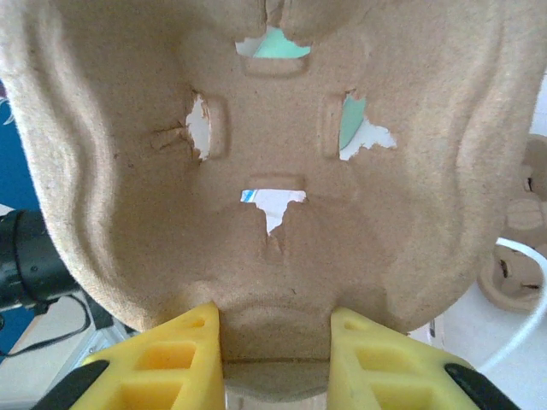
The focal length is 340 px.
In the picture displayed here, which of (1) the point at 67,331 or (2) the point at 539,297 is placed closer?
(2) the point at 539,297

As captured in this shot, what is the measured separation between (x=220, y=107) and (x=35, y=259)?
0.16 m

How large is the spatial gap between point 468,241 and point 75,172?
3.53 inches

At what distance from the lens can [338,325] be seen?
0.08m

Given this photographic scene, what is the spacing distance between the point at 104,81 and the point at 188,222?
44 mm

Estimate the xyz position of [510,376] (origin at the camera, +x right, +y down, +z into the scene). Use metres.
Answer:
(0.277, 0.199, 0.387)

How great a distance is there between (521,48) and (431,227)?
0.04 m

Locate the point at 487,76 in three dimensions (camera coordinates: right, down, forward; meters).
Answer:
(0.044, -0.026, 0.067)

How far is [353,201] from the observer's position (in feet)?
0.36

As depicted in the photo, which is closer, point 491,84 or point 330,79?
point 491,84

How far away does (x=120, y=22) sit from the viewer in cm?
7.5

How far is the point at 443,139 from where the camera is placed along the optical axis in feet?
0.24

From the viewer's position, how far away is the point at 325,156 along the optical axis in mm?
112

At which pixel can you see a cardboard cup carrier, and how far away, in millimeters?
(256,154), 112 millimeters

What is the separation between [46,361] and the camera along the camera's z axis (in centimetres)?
66.8

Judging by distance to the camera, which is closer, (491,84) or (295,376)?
(491,84)

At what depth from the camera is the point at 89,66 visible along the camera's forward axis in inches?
2.74

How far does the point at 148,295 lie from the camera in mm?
86
